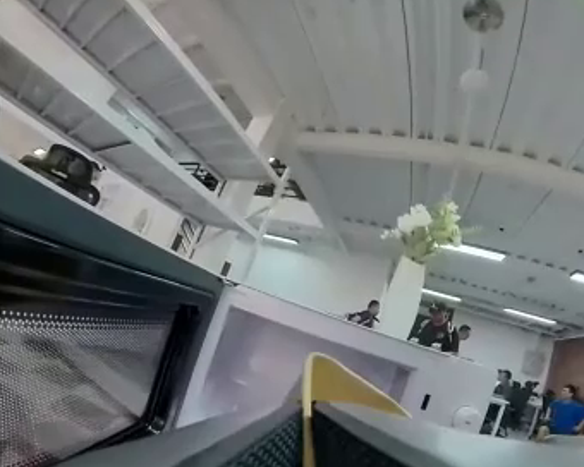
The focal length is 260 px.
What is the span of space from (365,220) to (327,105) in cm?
217.6

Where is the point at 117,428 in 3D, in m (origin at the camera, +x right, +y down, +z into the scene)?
(-0.171, 0.176, 0.178)

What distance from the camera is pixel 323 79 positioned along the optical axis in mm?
2125

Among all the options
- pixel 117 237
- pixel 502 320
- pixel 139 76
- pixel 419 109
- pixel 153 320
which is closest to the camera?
pixel 117 237

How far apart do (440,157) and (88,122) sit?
8.015 ft

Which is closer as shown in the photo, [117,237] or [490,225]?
[117,237]

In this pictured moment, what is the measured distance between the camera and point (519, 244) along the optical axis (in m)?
2.752

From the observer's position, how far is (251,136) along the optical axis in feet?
7.688

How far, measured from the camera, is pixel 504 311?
3.382 metres

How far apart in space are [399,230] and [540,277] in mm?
4316

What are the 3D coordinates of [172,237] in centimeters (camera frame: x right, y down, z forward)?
(-159.4, 2.7, 335.2)

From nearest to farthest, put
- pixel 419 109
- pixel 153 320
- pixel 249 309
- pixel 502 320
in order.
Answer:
1. pixel 153 320
2. pixel 249 309
3. pixel 419 109
4. pixel 502 320

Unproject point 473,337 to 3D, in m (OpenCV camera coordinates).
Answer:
(2.951, 1.607, 3.409)

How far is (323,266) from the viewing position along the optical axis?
443.6cm

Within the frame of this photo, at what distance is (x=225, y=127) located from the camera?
1441 mm

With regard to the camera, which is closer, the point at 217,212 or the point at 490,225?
the point at 217,212

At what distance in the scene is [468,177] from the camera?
2312mm

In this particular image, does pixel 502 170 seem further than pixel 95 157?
Yes

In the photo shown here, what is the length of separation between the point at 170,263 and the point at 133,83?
1.597m

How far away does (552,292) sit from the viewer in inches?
119.45

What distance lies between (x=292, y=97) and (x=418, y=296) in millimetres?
2436

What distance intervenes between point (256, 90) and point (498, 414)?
5014 millimetres

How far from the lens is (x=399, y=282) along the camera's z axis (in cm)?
51.7
